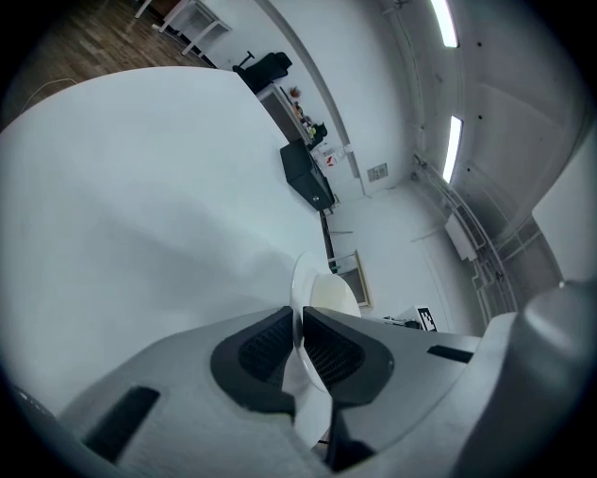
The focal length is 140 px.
camera-to-pixel (330, 217) minus camera-to-pixel (300, 225)? Tell me briefly.
Approximately 385.1 cm.
camera-to-pixel (371, 207) minus camera-to-pixel (223, 303)? Tell me briefly.
Approximately 360.2 cm.
camera-to-pixel (334, 240) minus camera-to-pixel (230, 306)? Tell me briefly.
Approximately 370.4 cm.
